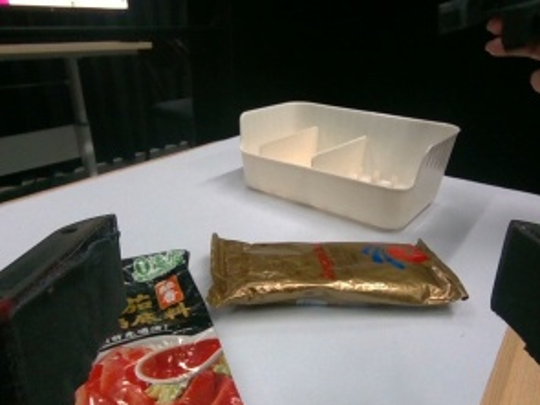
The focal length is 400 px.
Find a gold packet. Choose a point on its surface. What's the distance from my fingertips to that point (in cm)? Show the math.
Where the fingertips would meet: pixel (305, 247), depth ≈ 11.4 cm
Gold packet: pixel (323, 272), depth ≈ 30.3 cm
Forward = object depth − fingertip depth = 30.3 − 11.4 = 18.9 cm
Right of the fingertips ≈ 3.0 cm
Down from the fingertips ≈ 3.1 cm
Total distance = √(forward² + right² + down²) = √(18.9² + 3.0² + 3.1²) = 19.4 cm
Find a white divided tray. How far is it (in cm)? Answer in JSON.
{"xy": [357, 160], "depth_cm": 52.0}
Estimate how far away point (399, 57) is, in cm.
103.4
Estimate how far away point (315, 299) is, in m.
0.30
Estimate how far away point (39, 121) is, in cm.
188.2
